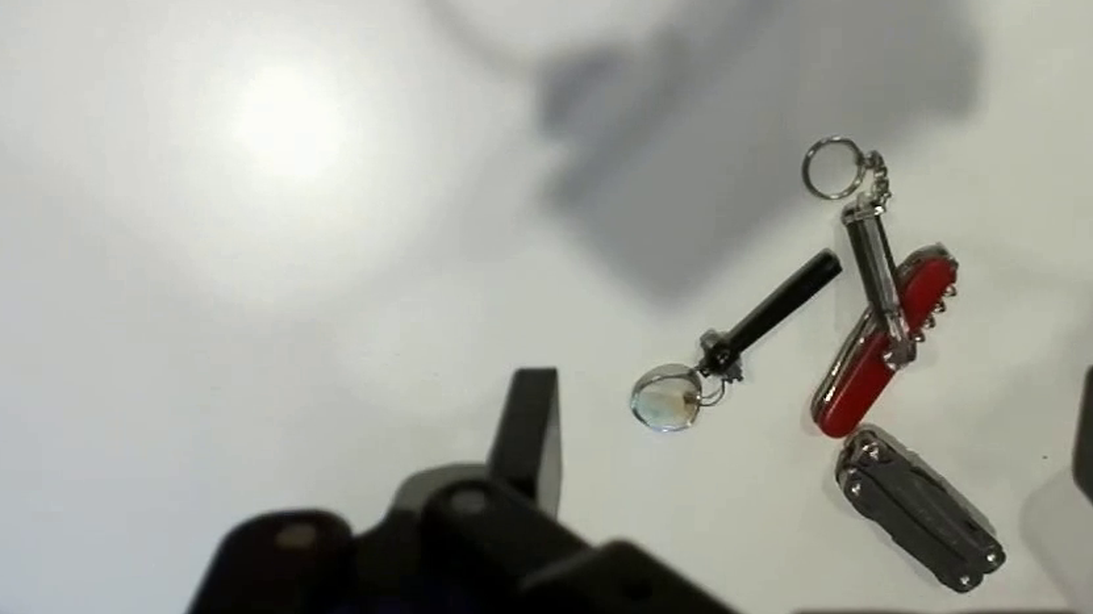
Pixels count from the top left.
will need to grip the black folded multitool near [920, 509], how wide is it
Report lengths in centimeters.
3.5cm
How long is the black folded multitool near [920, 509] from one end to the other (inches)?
3.7in
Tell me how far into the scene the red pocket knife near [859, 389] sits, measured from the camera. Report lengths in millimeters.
419mm
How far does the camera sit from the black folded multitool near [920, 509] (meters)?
0.430m
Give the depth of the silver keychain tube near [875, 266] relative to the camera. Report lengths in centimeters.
40.3cm
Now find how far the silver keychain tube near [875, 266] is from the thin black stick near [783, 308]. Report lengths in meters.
0.042m
